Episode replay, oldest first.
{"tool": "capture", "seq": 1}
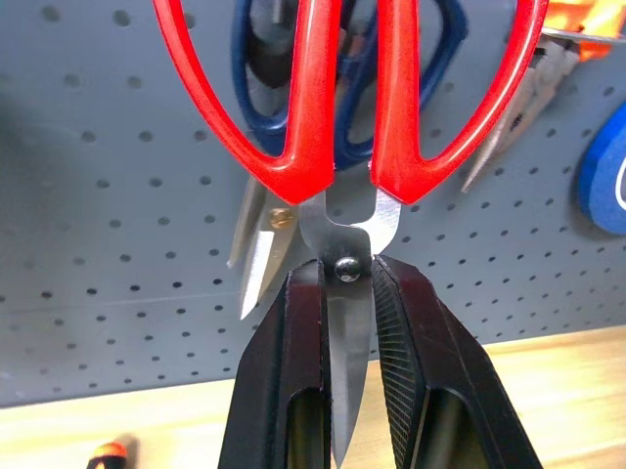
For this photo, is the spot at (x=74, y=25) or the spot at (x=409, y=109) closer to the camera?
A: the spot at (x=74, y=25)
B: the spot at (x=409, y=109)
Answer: B
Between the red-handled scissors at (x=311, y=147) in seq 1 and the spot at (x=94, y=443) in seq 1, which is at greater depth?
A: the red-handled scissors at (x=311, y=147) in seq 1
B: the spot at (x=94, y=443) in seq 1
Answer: B
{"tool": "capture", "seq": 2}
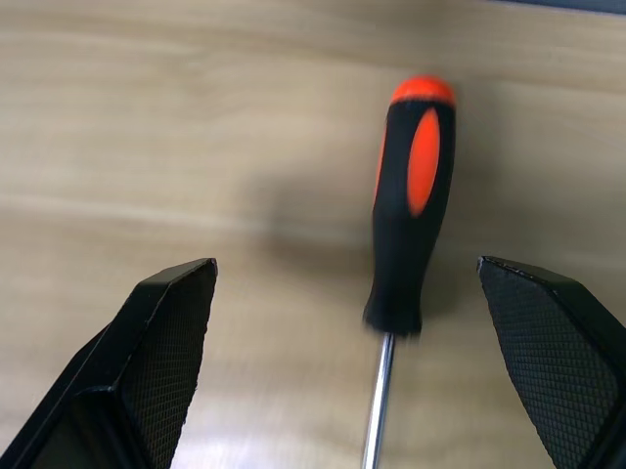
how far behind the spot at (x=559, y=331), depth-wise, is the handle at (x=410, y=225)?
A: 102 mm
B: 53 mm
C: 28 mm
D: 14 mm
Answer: B
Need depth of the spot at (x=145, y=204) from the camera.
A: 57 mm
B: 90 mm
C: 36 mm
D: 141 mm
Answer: D
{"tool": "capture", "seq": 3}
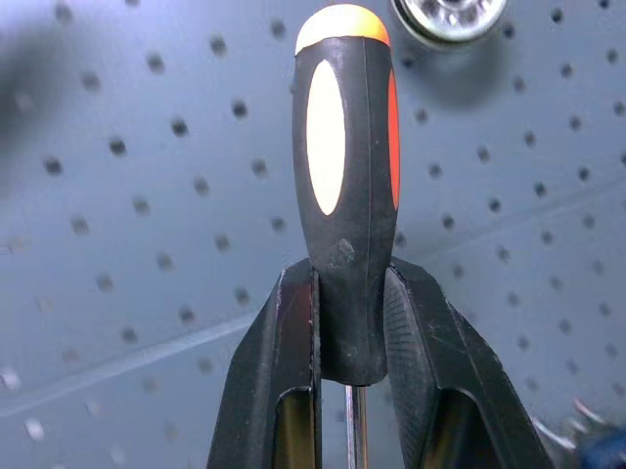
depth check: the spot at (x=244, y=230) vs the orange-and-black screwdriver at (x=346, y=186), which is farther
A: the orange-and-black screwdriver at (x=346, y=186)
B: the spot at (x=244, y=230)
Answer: B
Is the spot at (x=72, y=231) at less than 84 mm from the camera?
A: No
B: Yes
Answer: A
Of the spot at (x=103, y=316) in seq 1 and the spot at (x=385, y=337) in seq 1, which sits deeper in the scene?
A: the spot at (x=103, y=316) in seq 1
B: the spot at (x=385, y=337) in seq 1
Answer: A
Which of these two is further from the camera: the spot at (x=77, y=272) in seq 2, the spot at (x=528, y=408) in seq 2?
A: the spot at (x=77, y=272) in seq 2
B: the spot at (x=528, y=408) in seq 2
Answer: A
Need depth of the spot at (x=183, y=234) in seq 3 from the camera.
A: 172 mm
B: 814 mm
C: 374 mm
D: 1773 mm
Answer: A
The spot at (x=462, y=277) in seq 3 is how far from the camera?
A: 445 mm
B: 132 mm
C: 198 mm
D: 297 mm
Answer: C
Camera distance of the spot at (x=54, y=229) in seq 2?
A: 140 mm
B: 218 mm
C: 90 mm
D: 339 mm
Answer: A
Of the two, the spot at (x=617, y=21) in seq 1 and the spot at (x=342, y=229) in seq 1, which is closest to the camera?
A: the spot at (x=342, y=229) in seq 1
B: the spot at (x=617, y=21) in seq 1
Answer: A
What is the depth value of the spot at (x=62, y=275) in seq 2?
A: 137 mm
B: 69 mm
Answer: A
